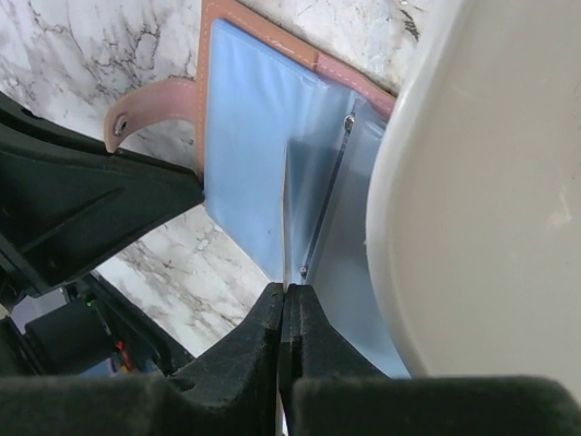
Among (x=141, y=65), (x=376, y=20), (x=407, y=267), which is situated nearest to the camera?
(x=407, y=267)

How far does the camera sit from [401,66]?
138 millimetres

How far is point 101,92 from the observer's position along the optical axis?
0.931ft

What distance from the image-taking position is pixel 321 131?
0.532ft

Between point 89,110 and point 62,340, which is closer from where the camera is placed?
point 89,110

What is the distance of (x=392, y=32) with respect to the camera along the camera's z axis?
13.6 cm

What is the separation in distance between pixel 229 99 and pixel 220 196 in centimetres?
4.8

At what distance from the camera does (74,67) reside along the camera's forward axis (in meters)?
0.30

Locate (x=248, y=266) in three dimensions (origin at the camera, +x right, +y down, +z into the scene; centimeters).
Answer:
(-2.1, 2.5, 24.2)

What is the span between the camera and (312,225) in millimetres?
181

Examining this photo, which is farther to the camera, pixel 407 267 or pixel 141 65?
pixel 141 65

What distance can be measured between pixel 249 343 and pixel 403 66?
92mm

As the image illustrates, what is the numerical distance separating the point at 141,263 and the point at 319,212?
211mm

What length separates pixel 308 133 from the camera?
0.544 feet

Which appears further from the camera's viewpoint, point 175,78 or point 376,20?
point 175,78

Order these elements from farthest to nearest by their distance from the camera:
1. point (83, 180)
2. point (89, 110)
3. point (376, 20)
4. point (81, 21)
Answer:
point (89, 110) → point (81, 21) → point (83, 180) → point (376, 20)

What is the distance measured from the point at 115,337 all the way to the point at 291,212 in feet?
1.00

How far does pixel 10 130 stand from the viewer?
0.19 m

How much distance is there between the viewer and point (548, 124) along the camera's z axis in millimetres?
112

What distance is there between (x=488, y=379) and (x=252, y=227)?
17.9cm

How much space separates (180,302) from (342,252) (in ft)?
0.58

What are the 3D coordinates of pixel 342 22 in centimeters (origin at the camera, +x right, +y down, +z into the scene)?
(1.6, -6.0, 14.7)

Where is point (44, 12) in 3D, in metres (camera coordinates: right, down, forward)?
(-0.150, -0.125, 0.298)
